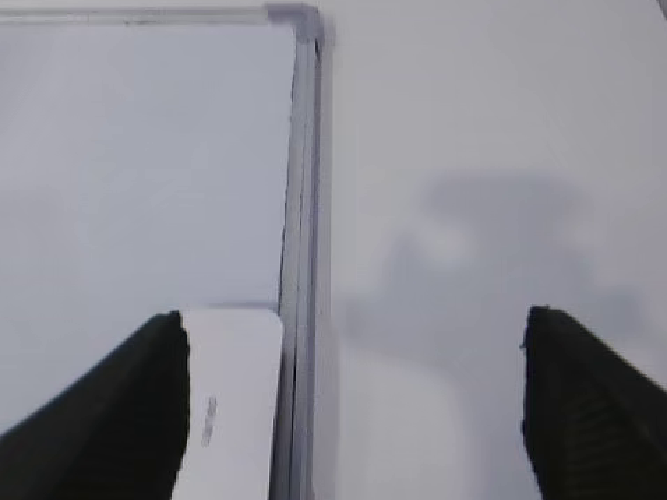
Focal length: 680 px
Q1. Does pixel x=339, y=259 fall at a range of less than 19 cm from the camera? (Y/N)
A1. N

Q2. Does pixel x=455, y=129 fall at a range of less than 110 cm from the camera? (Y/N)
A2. Y

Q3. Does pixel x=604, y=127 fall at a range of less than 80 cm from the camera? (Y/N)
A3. Y

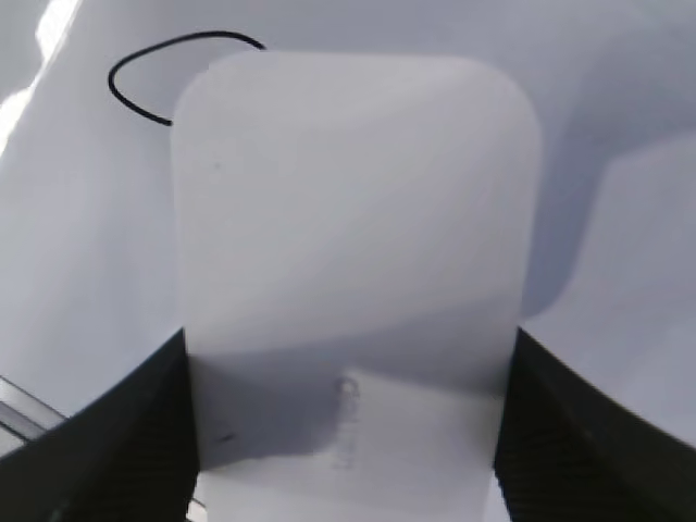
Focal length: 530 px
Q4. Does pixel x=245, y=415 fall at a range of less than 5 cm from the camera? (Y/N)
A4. N

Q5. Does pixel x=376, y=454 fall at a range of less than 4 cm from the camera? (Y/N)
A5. N

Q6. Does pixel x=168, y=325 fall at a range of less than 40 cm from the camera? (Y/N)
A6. Y

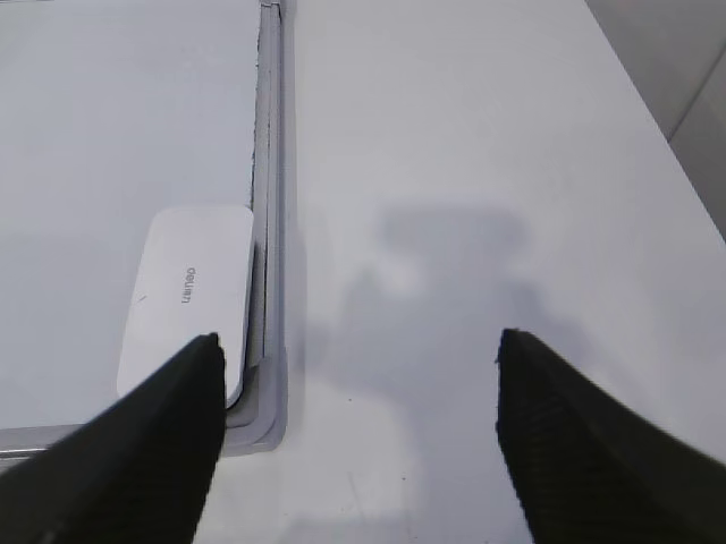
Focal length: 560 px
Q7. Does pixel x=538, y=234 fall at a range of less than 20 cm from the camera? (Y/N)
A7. N

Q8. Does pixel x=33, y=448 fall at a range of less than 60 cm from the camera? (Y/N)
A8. Y

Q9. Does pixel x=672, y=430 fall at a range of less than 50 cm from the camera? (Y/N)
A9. Y

